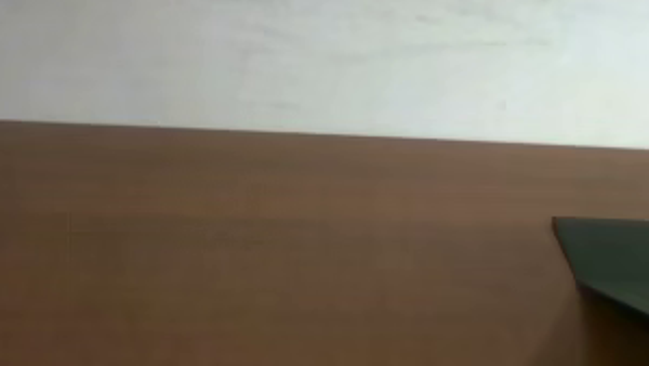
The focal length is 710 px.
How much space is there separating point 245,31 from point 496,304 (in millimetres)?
319

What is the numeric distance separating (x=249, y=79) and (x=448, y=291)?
0.283 metres

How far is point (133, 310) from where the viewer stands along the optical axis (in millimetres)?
408

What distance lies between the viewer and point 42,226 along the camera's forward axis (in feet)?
1.606

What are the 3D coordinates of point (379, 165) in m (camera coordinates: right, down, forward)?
(0.047, -0.014, 0.584)

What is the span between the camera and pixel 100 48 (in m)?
0.614

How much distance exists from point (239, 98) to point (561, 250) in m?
0.307

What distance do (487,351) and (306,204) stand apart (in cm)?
19.4

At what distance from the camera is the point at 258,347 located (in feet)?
1.242

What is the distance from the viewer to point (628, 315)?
401 millimetres

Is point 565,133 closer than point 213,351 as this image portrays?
No

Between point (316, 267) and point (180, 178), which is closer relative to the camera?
point (316, 267)

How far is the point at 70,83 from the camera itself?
0.629 m

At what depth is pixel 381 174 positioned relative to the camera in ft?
1.861

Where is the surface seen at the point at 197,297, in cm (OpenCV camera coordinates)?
(-7.1, 6.7, 41.9)

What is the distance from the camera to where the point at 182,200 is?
524 millimetres

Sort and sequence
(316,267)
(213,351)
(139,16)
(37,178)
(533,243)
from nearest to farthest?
(213,351), (316,267), (533,243), (37,178), (139,16)

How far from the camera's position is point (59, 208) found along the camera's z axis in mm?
511

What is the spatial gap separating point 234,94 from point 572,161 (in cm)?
30.0

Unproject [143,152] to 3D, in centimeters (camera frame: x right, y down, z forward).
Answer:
(-14.1, -2.3, 59.3)

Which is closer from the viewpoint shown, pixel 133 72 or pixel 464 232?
pixel 464 232

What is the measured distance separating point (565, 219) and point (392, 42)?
0.211 metres

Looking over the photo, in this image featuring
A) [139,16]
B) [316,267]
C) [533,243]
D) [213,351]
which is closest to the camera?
[213,351]
